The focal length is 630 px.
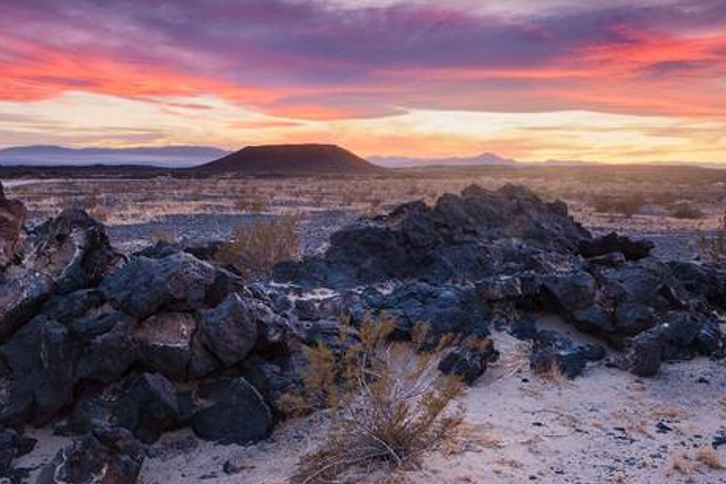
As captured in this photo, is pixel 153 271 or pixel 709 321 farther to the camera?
pixel 709 321

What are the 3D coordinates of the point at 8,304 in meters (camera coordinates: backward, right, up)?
(-7.80, -4.52, -0.80)

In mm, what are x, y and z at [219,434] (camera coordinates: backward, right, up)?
(-7436, -1694, -2255)

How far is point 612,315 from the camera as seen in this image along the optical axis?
11.3 meters

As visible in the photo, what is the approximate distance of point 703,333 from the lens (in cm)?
1064

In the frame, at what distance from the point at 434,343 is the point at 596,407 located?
8.01 feet

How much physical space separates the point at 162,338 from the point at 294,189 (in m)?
54.0

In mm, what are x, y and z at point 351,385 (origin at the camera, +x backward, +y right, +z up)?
(-7183, -143, -1605)

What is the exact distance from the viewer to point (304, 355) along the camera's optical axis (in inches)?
345

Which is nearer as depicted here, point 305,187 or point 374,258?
point 374,258

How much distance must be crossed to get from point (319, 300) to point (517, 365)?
3460mm

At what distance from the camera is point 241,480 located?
21.4ft

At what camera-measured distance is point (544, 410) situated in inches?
329

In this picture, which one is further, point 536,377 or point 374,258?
point 374,258

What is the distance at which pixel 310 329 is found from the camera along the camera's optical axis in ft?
31.6

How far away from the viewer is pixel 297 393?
26.0ft

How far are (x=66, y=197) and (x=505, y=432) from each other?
42.6 metres

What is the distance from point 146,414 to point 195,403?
0.67 meters

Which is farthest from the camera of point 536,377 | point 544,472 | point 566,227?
point 566,227

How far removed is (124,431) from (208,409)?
130 centimetres

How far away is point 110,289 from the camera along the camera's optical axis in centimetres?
822

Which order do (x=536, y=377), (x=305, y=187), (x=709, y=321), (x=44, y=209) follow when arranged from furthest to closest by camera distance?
(x=305, y=187) > (x=44, y=209) > (x=709, y=321) > (x=536, y=377)

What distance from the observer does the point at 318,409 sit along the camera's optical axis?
8.09m
